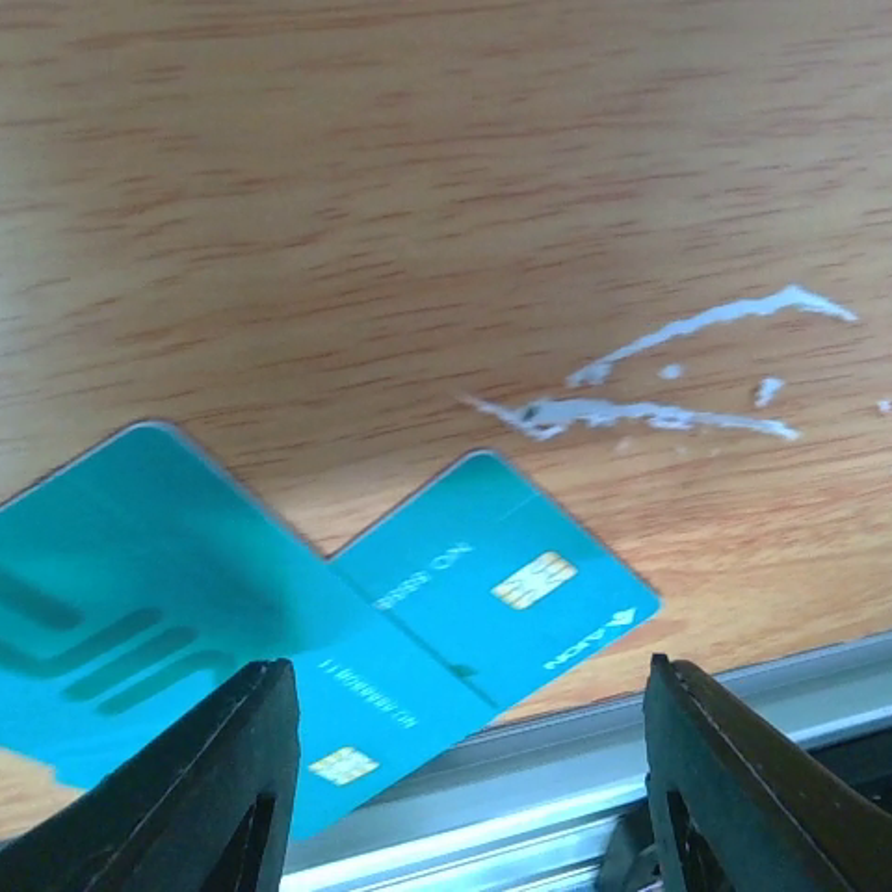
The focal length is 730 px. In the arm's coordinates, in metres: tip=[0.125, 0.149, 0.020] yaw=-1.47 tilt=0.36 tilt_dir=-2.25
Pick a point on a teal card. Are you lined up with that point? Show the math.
Teal card: at (482, 567)
Spot straight below the gripper: (443, 603)
Gap right in the image ≈ 0.006 m
Gap up in the image ≈ 0.006 m
Image right, in the arm's axes = (cos(yaw), sin(yaw)) = (cos(-1.47), sin(-1.47)) = (0.101, -0.995)
Image up, in the arm's axes = (-sin(yaw), cos(yaw)) = (0.995, 0.101)
Move = gap right × image right + gap up × image up = 0.006 × (0.101, -0.995) + 0.006 × (0.995, 0.101) = (0.007, -0.005) m
Target = tip + move = (0.125, 0.149) + (0.007, -0.005) = (0.132, 0.144) m
Length of the move = √(0.007² + (-0.005)²) = 0.009 m
Lined up (within 0.02 m)? 0.009 < 0.02, so yes
